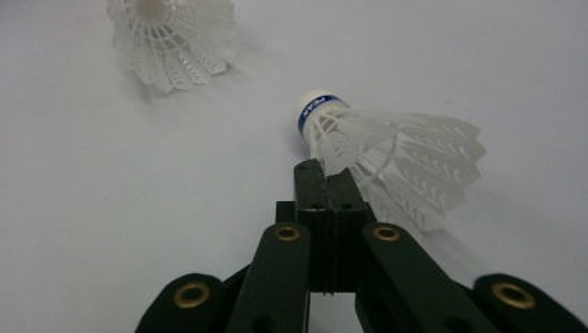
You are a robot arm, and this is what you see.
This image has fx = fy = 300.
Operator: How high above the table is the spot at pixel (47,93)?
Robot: The spot at pixel (47,93) is 0 millimeters above the table.
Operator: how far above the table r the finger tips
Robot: To bring its tips level with the table, the hand must descend 23 millimeters.
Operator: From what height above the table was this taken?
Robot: The lens's height over the table is 118 millimeters.
